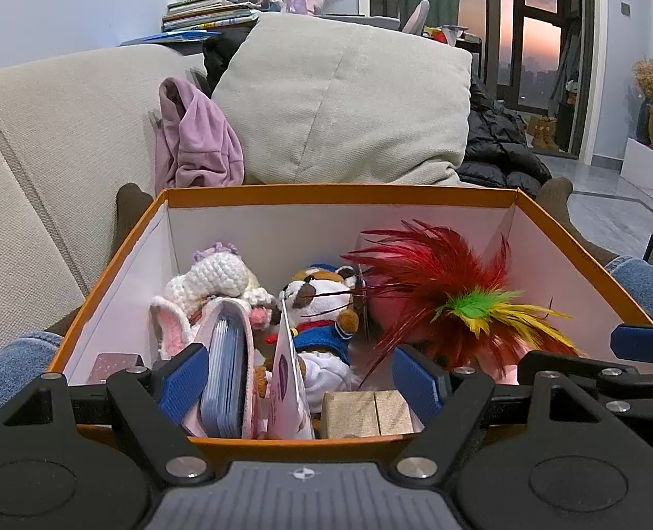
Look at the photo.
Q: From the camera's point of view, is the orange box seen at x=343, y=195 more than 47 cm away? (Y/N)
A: N
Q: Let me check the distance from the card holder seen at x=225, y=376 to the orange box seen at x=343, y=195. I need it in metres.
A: 0.182 m
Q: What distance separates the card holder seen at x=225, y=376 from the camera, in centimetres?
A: 15.2 cm
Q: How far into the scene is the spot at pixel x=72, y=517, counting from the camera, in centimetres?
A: 3.9 cm
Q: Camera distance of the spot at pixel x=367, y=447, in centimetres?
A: 10.8 cm
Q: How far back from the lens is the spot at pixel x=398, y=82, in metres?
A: 0.578 m
